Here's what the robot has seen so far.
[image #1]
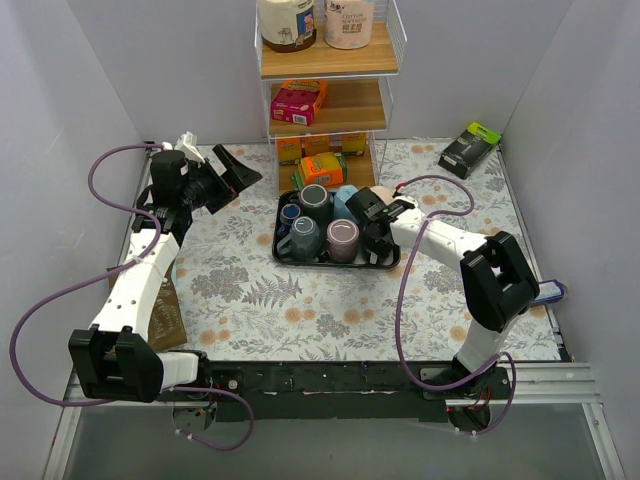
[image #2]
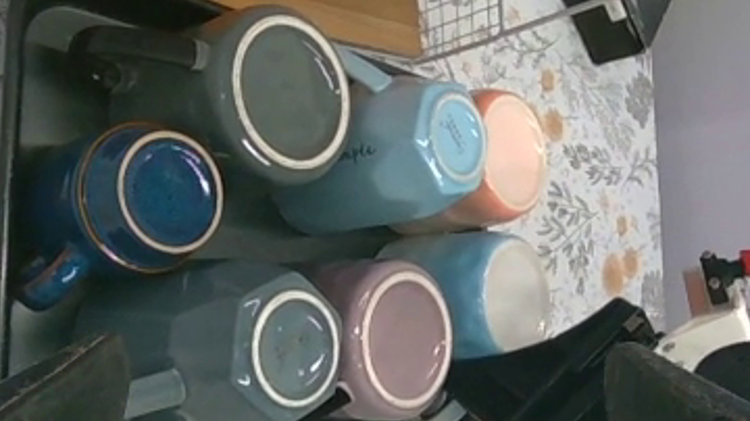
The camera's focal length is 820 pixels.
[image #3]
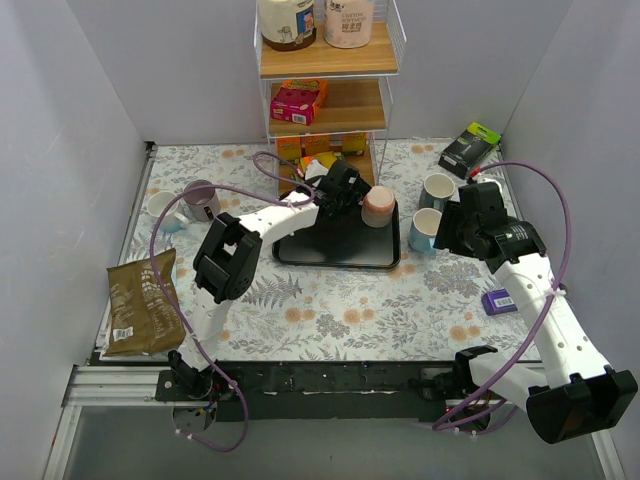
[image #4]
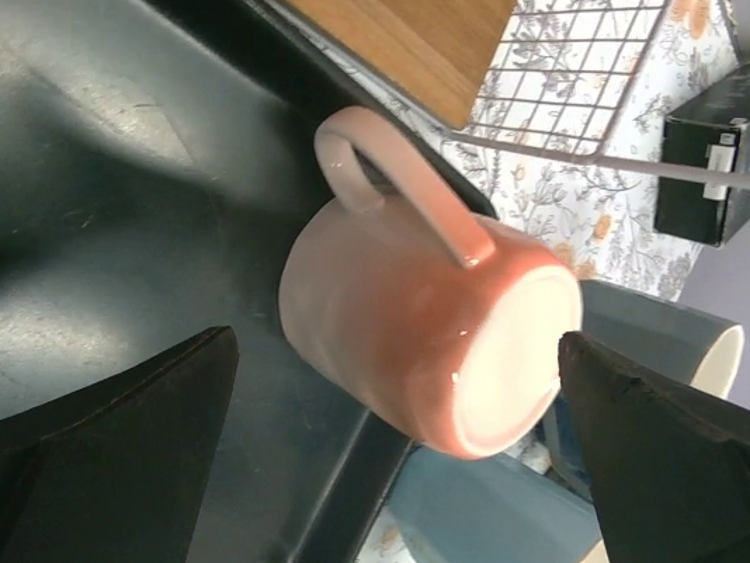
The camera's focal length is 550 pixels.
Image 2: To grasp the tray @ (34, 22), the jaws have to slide left.
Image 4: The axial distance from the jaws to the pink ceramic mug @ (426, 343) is 0.9 cm.
